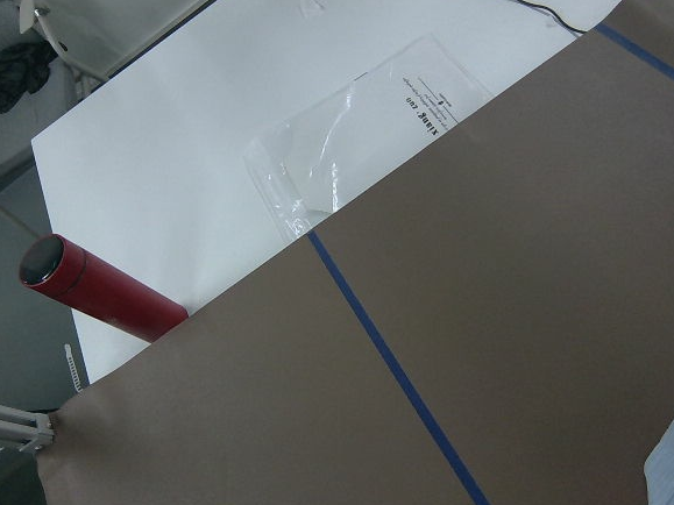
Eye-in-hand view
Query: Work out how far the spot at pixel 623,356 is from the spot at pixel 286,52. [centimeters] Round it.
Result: 73 cm
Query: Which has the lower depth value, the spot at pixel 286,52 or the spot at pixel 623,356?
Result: the spot at pixel 623,356
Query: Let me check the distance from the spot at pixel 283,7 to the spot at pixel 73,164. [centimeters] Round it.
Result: 49 cm
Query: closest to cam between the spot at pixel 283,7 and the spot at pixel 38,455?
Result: the spot at pixel 38,455
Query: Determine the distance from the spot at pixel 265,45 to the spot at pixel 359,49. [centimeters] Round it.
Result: 19 cm
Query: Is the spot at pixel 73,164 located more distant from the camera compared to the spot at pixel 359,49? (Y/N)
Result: Y
